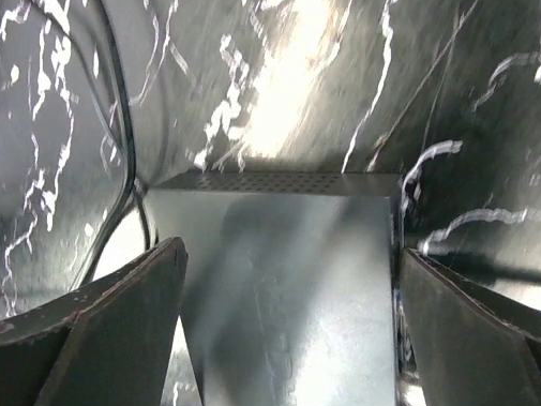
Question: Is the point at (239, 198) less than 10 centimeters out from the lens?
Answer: no

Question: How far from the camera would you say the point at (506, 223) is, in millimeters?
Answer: It's roughly 141 millimeters from the lens.

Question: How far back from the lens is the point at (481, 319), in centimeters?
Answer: Roughly 8.1 centimeters.

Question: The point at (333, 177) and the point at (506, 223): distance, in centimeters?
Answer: Around 6.3 centimeters.

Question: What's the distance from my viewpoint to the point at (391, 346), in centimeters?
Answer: I'd estimate 15.1 centimeters.

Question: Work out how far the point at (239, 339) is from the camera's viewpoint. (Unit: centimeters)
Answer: Roughly 18.5 centimeters.

